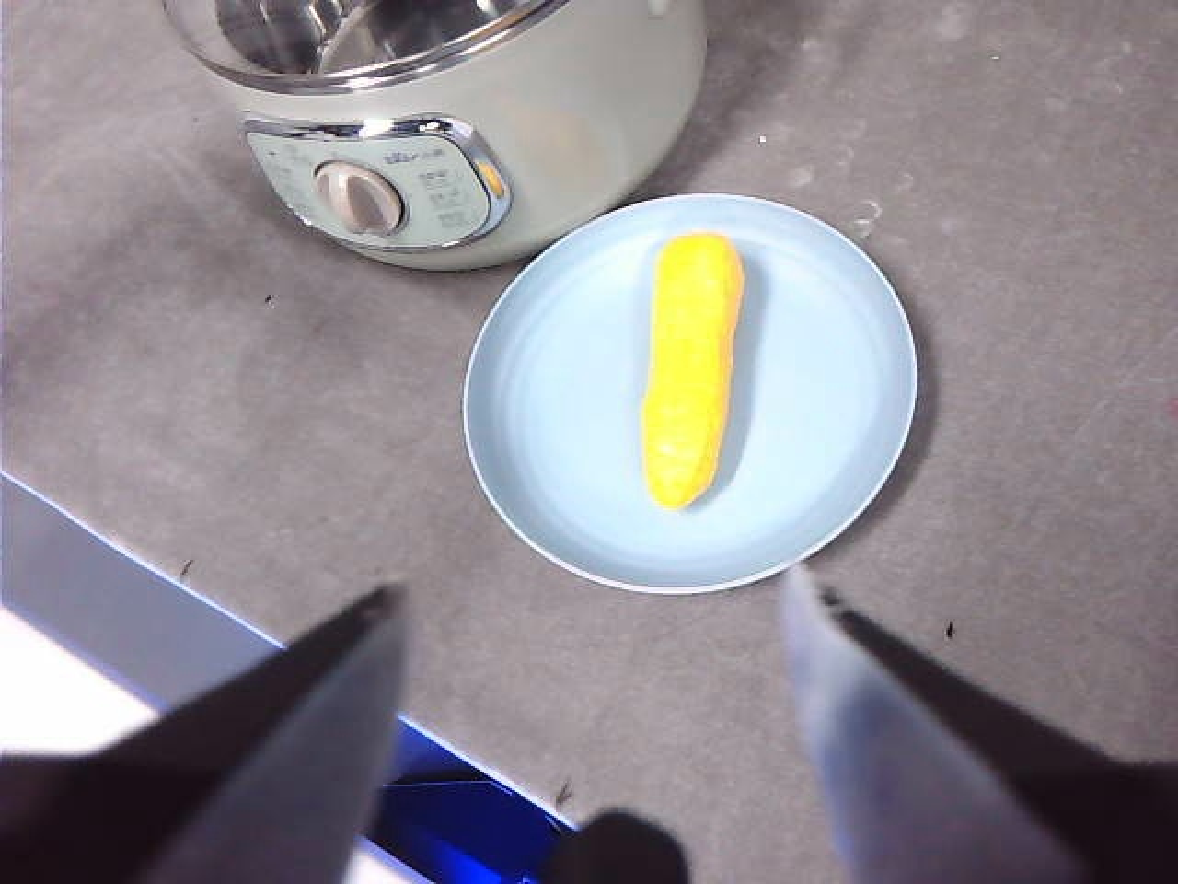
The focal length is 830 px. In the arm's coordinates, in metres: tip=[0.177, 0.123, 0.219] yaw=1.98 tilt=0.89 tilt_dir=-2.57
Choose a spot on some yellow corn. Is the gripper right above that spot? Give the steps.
Yellow corn: pixel (696, 275)
Where the gripper would land: (704, 775)
Offset right in the picture ~ 0.009 m
Offset up in the picture ~ 0.202 m
Picture right, in the arm's axes = (cos(yaw), sin(yaw)) = (cos(1.98), sin(1.98)) = (-0.398, 0.917)
Picture up, in the arm's axes = (-sin(yaw), cos(yaw)) = (-0.917, -0.398)
Move = offset right * picture right + offset up * picture up = 0.009 * (-0.398, 0.917) + 0.202 * (-0.917, -0.398) = (-0.189, -0.072) m
Target = tip + move = (0.177, 0.123) + (-0.189, -0.072) = (-0.012, 0.051) m
Length of the move = sqrt((-0.189)**2 + (-0.072)**2) = 0.202 m
Lined up (within 0.02 m)? 0.202 >= 0.02, so no
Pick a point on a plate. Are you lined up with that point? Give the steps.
Plate: pixel (823, 372)
Where the gripper would land: (704, 775)
Offset right in the picture ~ 0.063 m
Offset up in the picture ~ 0.167 m
Picture right, in the arm's axes = (cos(yaw), sin(yaw)) = (cos(1.98), sin(1.98)) = (-0.398, 0.917)
Picture up, in the arm's axes = (-sin(yaw), cos(yaw)) = (-0.917, -0.398)
Move = offset right * picture right + offset up * picture up = 0.063 * (-0.398, 0.917) + 0.167 * (-0.917, -0.398) = (-0.178, -0.009) m
Target = tip + move = (0.177, 0.123) + (-0.178, -0.009) = (-0.001, 0.114) m
Length of the move = sqrt((-0.178)**2 + (-0.009)**2) = 0.178 m
Lined up (within 0.02 m)? 0.178 >= 0.02, so no
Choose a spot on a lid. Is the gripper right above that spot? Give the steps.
Lid: pixel (313, 46)
Where the gripper would land: (704, 775)
Offset right in the picture ~ -0.192 m
Offset up in the picture ~ 0.368 m
Picture right, in the arm's axes = (cos(yaw), sin(yaw)) = (cos(1.98), sin(1.98)) = (-0.398, 0.917)
Picture up, in the arm's axes = (-sin(yaw), cos(yaw)) = (-0.917, -0.398)
Move = offset right * picture right + offset up * picture up = -0.192 * (-0.398, 0.917) + 0.368 * (-0.917, -0.398) = (-0.261, -0.323) m
Target = tip + move = (0.177, 0.123) + (-0.261, -0.323) = (-0.084, -0.200) m
Length of the move = sqrt((-0.261)**2 + (-0.323)**2) = 0.415 m
Lined up (within 0.02 m)? 0.415 >= 0.02, so no
